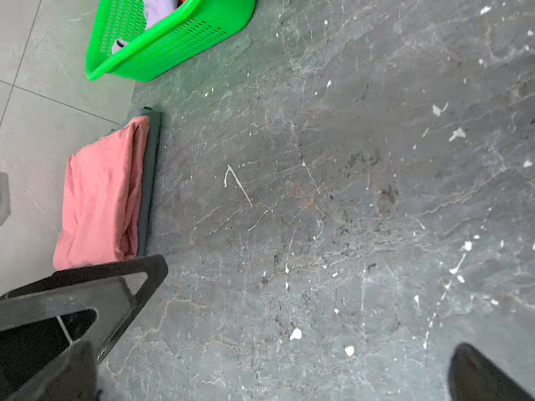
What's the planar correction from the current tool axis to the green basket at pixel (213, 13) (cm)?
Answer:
The sideways and vertical offset from the gripper's axis to the green basket at pixel (213, 13) is 6.7 centimetres left and 3.8 centimetres up.
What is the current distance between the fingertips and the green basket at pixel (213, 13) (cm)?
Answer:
The distance from the fingertips to the green basket is 40.2 centimetres.
